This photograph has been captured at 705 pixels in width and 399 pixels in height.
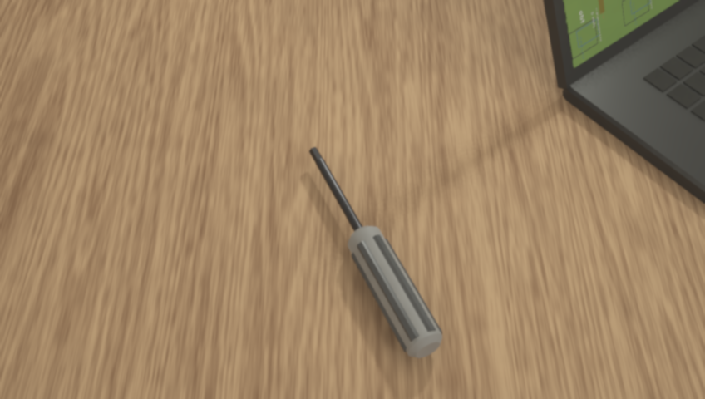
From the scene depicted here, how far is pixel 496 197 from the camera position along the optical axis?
0.46 meters

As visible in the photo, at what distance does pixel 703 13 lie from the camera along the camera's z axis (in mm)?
564

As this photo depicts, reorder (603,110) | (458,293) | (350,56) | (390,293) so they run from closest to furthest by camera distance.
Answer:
(390,293) → (458,293) → (603,110) → (350,56)

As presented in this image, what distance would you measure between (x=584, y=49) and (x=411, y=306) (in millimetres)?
230

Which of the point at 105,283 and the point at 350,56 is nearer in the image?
the point at 105,283

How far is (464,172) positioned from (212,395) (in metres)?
0.20

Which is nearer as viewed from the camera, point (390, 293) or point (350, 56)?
point (390, 293)

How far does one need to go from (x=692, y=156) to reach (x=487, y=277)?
160 millimetres

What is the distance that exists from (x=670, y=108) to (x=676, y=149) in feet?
0.12

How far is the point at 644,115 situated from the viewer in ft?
1.63

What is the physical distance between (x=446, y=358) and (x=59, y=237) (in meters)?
0.22

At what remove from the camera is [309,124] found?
489mm

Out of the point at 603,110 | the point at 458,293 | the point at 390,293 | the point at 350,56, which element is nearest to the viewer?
the point at 390,293

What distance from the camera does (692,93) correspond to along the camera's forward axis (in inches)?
20.07

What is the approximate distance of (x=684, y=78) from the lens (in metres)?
0.52

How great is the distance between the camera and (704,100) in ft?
1.66

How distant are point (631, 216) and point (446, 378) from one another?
16.0 centimetres

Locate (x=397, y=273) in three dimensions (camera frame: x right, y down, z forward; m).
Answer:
(0.024, 0.038, 0.400)

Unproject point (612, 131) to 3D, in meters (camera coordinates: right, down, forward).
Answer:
(0.167, -0.044, 0.496)

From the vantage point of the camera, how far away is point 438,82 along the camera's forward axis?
0.52 m

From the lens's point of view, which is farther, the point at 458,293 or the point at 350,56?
the point at 350,56

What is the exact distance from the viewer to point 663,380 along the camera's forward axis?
0.40 m

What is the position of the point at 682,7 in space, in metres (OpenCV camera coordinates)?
(0.242, -0.140, 0.564)
